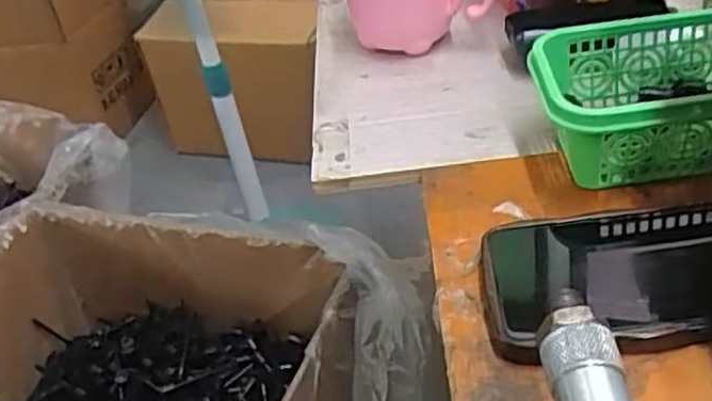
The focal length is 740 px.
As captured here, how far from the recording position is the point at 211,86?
1.234m

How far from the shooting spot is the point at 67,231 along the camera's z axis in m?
0.909

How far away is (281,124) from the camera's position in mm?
1587

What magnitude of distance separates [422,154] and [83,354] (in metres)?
0.662

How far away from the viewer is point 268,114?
5.182 feet

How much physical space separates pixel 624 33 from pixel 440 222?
0.508 feet

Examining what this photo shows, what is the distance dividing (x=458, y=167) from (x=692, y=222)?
131 mm

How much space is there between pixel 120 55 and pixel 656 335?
65.99 inches

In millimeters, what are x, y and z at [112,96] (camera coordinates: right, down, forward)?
(-581, -249, 1858)

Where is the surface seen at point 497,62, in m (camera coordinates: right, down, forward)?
(0.098, -0.095, 0.509)

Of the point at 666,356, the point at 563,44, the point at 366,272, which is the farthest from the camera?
the point at 366,272

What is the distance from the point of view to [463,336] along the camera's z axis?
0.326 metres

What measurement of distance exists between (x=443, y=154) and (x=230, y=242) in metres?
0.441

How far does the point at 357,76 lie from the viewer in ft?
1.722

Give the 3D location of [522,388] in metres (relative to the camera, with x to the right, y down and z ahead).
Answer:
(0.069, 0.078, 0.300)

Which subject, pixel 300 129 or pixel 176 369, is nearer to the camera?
pixel 176 369

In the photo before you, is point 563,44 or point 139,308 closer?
point 563,44

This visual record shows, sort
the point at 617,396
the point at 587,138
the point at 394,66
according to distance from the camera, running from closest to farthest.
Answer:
the point at 617,396, the point at 587,138, the point at 394,66

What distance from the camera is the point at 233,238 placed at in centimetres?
82.5

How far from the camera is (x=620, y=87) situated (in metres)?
0.423

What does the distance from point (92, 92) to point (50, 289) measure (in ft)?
3.337

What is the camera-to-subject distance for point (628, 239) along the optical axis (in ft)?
1.297

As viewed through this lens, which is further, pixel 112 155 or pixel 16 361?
pixel 112 155
